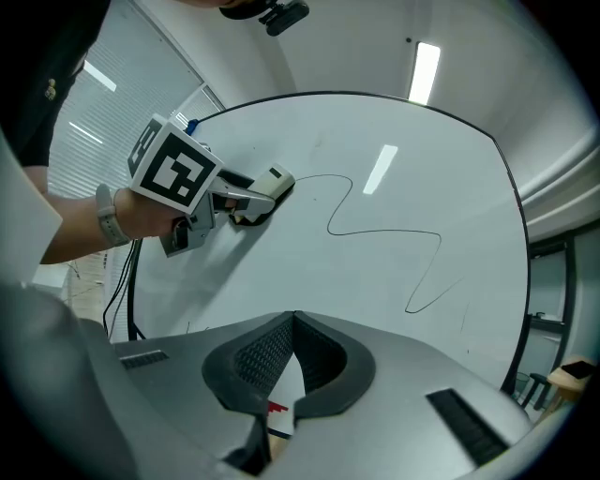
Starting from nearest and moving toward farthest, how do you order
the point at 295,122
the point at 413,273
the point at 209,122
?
the point at 413,273, the point at 295,122, the point at 209,122

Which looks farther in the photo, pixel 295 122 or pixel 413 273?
pixel 295 122

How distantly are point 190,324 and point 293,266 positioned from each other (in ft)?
0.899

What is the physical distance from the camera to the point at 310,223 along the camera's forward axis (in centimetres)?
23.3

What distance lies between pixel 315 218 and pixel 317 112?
0.296 meters

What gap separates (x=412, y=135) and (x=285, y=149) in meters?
0.295

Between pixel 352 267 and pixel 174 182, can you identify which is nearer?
pixel 174 182

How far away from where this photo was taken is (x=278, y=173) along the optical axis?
223 mm

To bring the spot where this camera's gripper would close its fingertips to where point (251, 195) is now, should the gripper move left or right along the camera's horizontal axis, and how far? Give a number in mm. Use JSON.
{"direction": "left", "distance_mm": 60}

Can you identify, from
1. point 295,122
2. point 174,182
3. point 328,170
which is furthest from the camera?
point 295,122

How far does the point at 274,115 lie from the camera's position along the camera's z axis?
1.056ft

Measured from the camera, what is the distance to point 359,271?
0.660 ft

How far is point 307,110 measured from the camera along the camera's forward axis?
11.90 inches

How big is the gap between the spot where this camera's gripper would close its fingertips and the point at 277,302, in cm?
12.5

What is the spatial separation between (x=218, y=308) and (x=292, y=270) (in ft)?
0.542

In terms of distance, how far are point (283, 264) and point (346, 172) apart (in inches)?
7.86

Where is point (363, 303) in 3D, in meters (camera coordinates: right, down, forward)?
(0.095, 0.098, 0.190)

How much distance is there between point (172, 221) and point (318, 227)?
0.213 metres

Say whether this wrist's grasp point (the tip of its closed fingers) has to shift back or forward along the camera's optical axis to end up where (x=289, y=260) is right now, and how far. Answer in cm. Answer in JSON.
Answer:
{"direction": "forward", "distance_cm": 12.1}

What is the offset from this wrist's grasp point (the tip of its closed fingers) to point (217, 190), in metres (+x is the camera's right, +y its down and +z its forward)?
(-0.087, -0.107, 0.037)

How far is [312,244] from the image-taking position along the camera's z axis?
22.5cm

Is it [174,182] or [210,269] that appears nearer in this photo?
[174,182]

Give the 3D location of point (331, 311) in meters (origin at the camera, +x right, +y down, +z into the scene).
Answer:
(0.048, 0.112, 0.197)

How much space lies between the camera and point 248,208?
0.195 metres

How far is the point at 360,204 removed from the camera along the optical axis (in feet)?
0.726

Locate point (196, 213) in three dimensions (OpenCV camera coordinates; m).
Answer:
(-0.115, -0.028, 0.137)

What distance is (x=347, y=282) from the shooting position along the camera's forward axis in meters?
0.202
